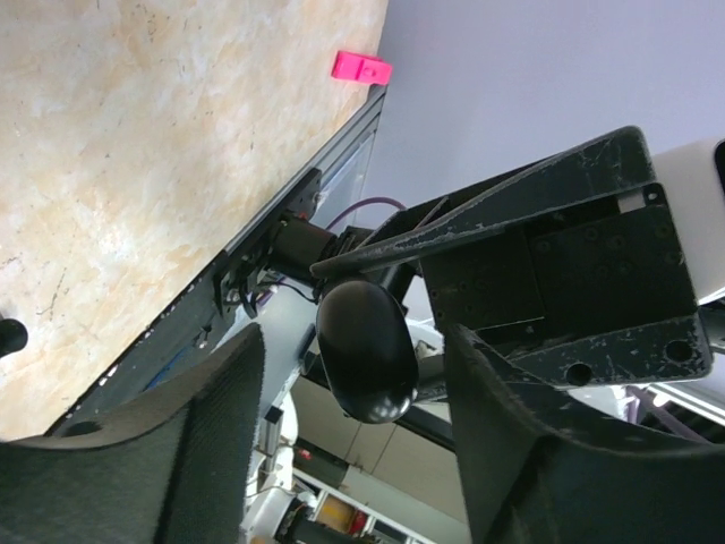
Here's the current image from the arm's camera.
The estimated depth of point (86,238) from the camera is 26 cm.
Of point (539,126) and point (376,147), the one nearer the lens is point (539,126).
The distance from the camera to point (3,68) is 18 cm.
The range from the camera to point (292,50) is 39 cm.
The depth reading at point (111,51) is 22 cm.
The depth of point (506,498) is 9 cm.
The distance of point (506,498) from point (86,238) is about 25 cm.
